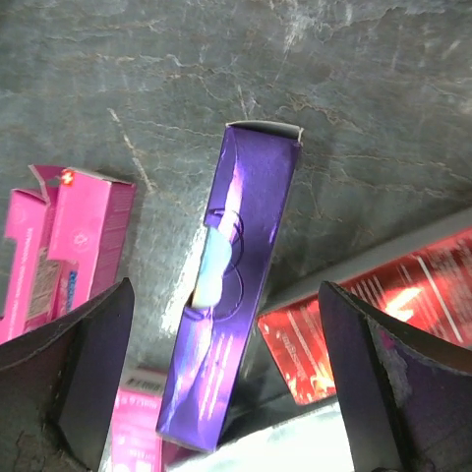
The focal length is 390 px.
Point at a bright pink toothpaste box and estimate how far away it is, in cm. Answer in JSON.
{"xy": [67, 226], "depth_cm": 24.9}
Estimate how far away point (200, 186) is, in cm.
25.9
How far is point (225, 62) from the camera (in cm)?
24.4
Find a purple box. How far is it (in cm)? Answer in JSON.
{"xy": [259, 149], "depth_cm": 19.7}
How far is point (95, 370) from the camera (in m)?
0.11
